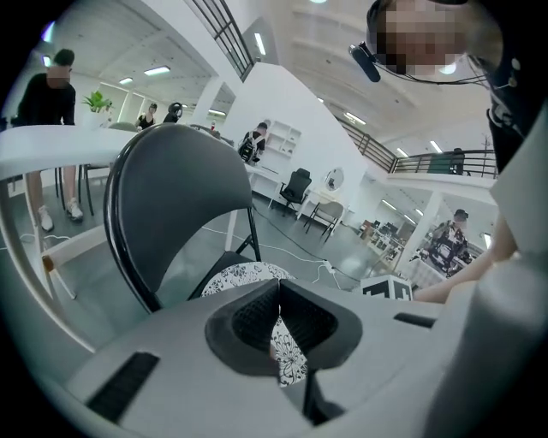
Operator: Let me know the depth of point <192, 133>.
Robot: 0.16 m.
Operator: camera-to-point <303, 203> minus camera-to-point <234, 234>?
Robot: 1.41 m.
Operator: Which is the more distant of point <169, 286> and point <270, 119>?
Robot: Point <270, 119>.
